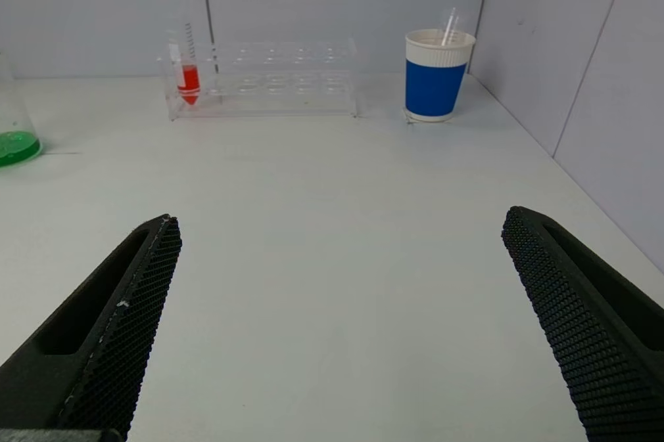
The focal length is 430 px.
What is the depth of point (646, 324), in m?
0.08
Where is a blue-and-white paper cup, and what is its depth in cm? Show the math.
Pixel: (435, 67)
Endpoints: (440, 121), (441, 30)
Size in pixels = √((441 - 440)² + (121 - 30)²) = 91 px
Actual size ≈ 10.8 cm
Depth = focal length × actual size / size in pixels = 430 × 10.8 / 91 = 51.0 cm
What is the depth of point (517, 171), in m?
0.42
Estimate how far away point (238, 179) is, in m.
0.42
